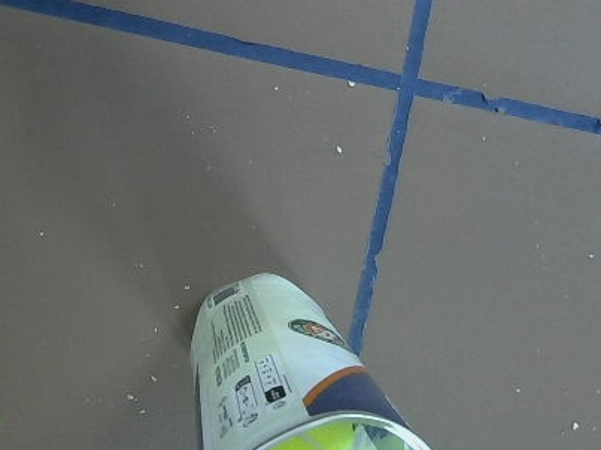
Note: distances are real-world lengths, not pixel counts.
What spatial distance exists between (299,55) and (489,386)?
0.237 meters

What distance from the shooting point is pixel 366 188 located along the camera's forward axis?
15.87 inches

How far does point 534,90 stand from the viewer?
0.411 meters

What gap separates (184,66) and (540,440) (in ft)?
1.065

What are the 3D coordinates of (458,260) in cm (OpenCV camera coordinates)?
(9.7, 2.1, 42.0)

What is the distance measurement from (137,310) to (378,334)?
0.142m

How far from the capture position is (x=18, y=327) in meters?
0.383

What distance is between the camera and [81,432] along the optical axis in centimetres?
39.8

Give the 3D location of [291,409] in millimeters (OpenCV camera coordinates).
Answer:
(-3, 60, 225)

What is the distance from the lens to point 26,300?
1.250 feet

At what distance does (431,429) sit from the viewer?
0.435m

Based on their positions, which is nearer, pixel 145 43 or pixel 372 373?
pixel 145 43

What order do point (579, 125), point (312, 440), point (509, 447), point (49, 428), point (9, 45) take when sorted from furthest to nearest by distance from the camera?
1. point (509, 447)
2. point (579, 125)
3. point (49, 428)
4. point (9, 45)
5. point (312, 440)

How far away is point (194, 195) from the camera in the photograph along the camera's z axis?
387 millimetres

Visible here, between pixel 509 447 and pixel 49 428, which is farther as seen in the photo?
pixel 509 447

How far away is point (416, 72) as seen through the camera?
1.305ft

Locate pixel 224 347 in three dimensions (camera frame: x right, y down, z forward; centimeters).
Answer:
(-3.2, 5.2, 29.2)

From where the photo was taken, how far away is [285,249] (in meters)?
0.401

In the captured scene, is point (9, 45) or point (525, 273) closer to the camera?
point (9, 45)

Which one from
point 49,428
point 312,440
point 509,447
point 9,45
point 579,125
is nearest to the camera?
point 312,440

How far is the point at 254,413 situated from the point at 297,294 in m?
0.130

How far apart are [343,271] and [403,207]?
0.171 feet

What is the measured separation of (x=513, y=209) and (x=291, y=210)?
0.138m
